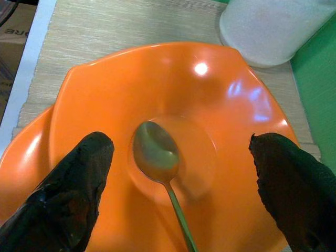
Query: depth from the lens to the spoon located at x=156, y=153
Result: That's 179 mm.
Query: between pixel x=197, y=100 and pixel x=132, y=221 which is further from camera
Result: I think pixel x=197, y=100.
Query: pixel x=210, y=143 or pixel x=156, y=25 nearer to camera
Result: It looks like pixel x=210, y=143 is nearer.
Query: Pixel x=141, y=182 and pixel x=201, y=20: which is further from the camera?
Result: Farther: pixel x=201, y=20
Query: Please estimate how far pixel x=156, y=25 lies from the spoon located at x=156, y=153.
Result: The distance is about 160 mm.
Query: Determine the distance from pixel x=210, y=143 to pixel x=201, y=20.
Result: Best guess: 168 mm.
